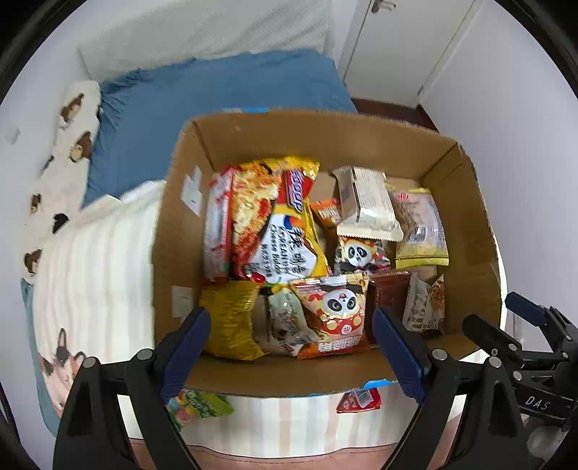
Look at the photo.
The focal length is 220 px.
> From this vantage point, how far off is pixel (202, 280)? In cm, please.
23.9
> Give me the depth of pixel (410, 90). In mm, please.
1395
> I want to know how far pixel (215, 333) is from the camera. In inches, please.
7.7
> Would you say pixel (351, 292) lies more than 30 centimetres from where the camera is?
No.
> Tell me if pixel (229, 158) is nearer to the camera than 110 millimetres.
No.
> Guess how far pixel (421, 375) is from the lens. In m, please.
0.062
